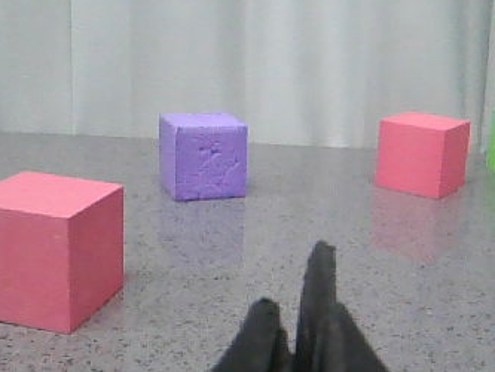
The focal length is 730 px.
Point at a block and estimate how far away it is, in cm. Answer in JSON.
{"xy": [42, 234], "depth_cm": 35.0}
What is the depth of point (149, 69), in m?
0.763
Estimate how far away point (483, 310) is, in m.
0.413
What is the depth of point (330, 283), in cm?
12.6
